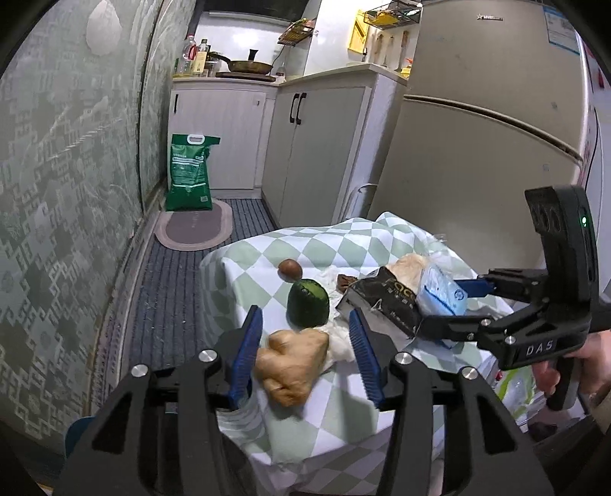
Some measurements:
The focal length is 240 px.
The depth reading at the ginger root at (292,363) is 102 millimetres.
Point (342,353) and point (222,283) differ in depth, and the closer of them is point (342,353).
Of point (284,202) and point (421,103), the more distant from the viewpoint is point (284,202).
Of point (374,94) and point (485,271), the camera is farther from point (374,94).
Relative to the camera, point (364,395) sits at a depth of 112 millimetres.
